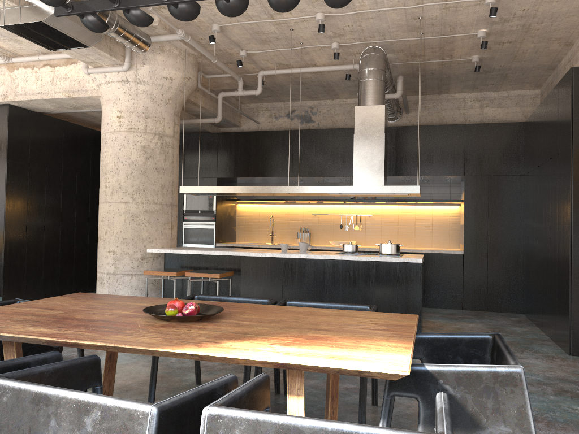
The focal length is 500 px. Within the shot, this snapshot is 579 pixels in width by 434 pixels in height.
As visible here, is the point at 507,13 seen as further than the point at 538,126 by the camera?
No

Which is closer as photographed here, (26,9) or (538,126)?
(26,9)

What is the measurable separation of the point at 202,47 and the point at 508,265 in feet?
18.5

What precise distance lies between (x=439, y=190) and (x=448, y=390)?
24.9ft

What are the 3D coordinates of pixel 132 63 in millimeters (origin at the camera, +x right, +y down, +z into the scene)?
(-2025, -1988, 6471)

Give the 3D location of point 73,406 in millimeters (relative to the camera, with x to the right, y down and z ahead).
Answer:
(-663, 582, 1538)

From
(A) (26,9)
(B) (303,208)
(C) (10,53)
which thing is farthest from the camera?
(B) (303,208)

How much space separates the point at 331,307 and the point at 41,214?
6299 millimetres

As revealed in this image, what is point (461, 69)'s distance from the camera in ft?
25.6

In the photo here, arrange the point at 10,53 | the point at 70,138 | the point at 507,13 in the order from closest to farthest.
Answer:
1. the point at 507,13
2. the point at 10,53
3. the point at 70,138

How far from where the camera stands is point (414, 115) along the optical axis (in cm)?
939

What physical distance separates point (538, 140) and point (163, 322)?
6.11m

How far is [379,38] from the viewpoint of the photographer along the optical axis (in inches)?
260

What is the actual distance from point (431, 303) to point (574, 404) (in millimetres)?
4528

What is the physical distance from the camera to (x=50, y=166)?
8.26 metres

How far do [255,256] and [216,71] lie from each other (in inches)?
127

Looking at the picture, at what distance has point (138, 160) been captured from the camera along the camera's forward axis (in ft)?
22.0

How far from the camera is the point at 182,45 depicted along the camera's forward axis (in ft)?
21.9

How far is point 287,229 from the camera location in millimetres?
9989

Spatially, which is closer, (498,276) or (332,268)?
(332,268)

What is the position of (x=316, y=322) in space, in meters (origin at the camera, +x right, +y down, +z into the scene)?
(0.14, 0.57, 2.68)

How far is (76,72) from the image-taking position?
6.97m

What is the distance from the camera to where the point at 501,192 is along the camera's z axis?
7981 mm
